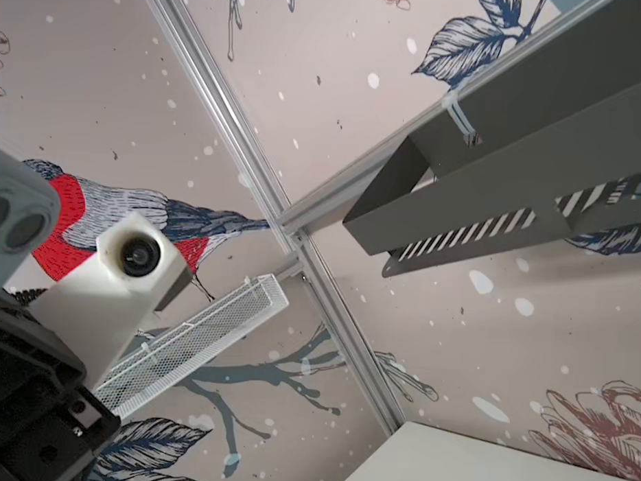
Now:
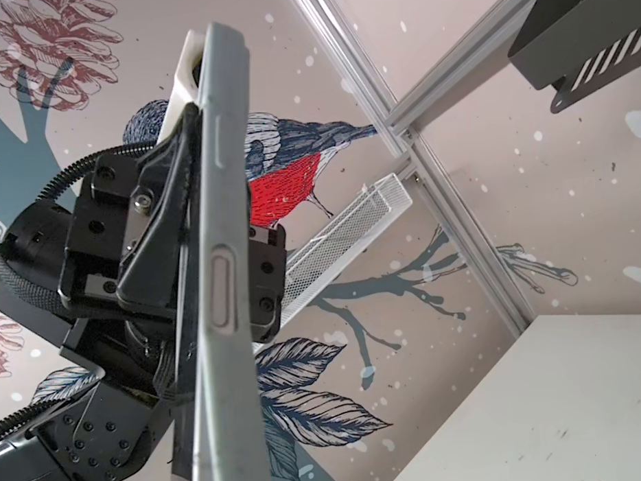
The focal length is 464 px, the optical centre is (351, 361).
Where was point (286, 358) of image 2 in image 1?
[142, 438]
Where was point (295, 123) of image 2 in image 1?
[185, 205]
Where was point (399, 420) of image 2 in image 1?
out of view
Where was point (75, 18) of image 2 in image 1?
out of view
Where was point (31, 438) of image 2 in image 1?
moved
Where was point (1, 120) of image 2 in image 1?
out of view
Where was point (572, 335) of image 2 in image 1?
[428, 449]
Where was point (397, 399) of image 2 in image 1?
out of view
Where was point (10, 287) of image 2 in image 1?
moved
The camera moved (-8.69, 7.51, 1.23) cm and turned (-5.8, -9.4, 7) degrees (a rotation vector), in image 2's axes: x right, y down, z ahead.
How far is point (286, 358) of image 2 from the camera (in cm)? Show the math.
Same point in image 1: (142, 438)
Lens distortion: small
Without the rotation = (142, 438) rotated by (5.8, 9.4, -7) degrees = (237, 406)
Disparity in x = 237 - 286 = -49 px
Pixels from centre = 237 - 351 = -114 px
Depth = (focal length * move right - pixels from centre * move ahead) / disparity = (464 * (-8.69) - (-114) * 1.23) / (-49) = (-4032.16 - (-140.22)) / (-49) = -3891.94 / (-49) = 79.4 cm
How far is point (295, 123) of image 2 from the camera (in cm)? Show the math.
Same point in image 1: (185, 205)
Lens distortion: small, but non-square pixels can throw off triangulation
Depth by eye: about 75.2 cm
